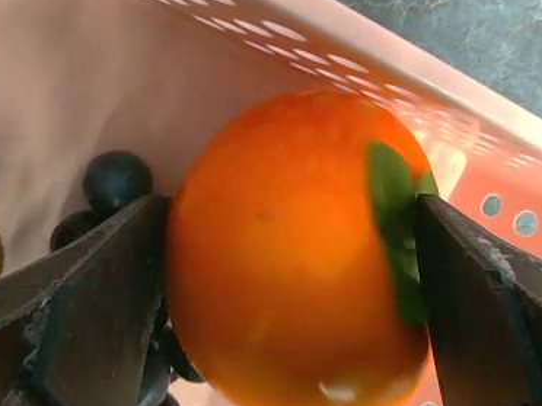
Could you estimate how far the pink basket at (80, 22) is from the fingertips of the gripper? Use a full sentence.
From the end effector fingertips to the pink basket it is 7.4 cm.
How far do the fingertips need to slide left or right to match up with the orange green-topped persimmon at (295, 306)? Use a full sentence.
The sideways correction needed to align the end effector with the orange green-topped persimmon at (295, 306) is 0.2 cm right.
